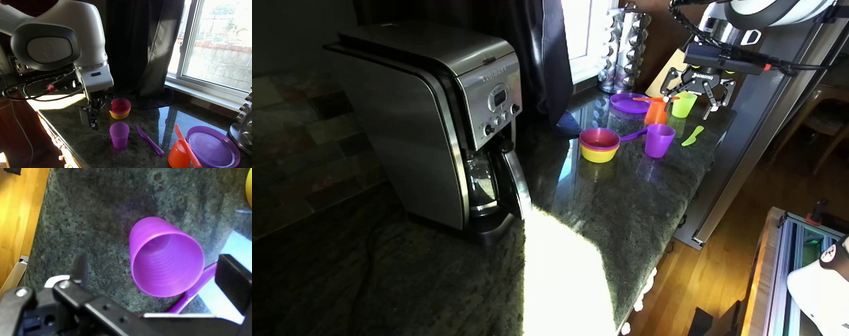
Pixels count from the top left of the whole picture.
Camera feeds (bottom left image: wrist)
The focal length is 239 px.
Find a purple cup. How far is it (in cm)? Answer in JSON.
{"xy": [167, 260], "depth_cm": 30.8}
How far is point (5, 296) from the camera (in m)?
0.105
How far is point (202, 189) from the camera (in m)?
0.304
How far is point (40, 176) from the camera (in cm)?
117.7
